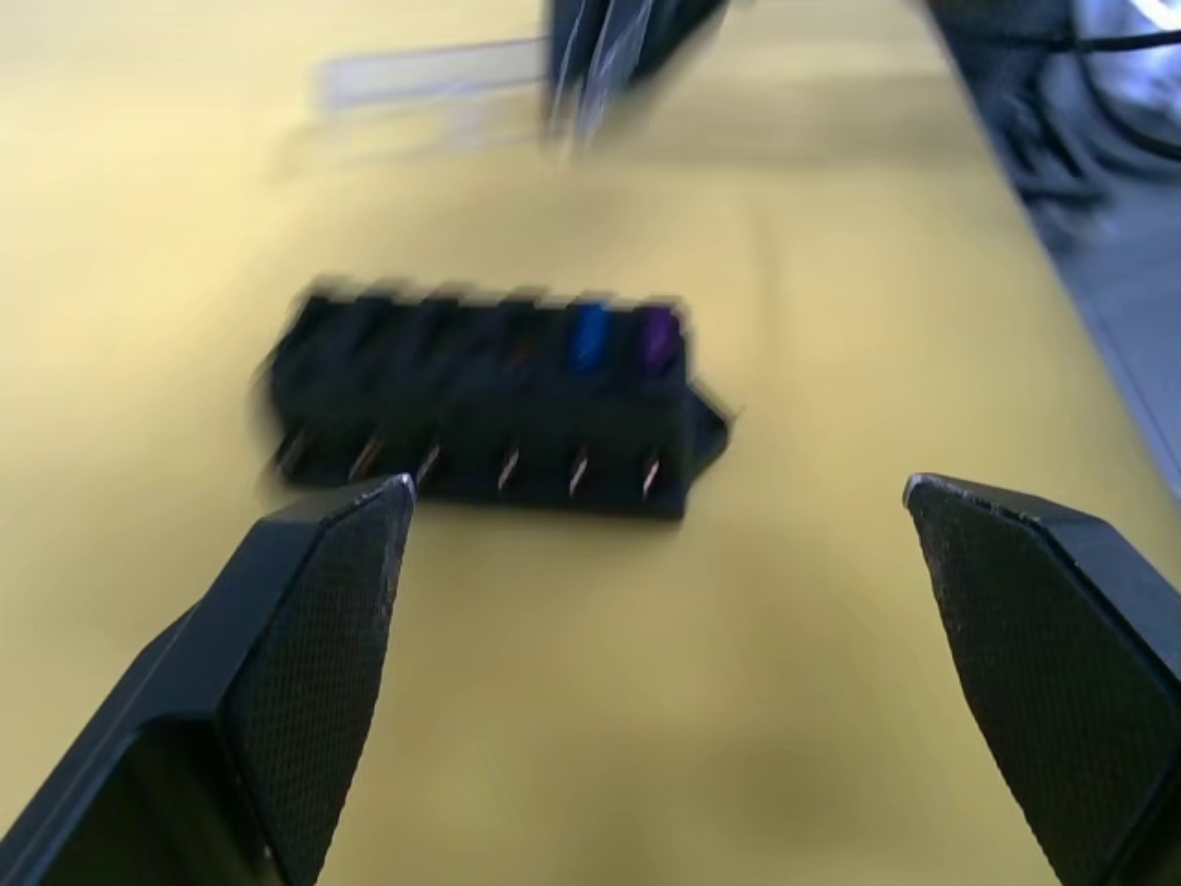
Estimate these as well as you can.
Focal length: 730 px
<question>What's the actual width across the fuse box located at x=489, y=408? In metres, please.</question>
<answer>0.046 metres</answer>
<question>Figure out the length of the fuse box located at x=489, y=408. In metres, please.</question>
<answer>0.102 metres</answer>
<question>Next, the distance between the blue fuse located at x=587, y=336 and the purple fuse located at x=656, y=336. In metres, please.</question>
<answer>0.014 metres</answer>
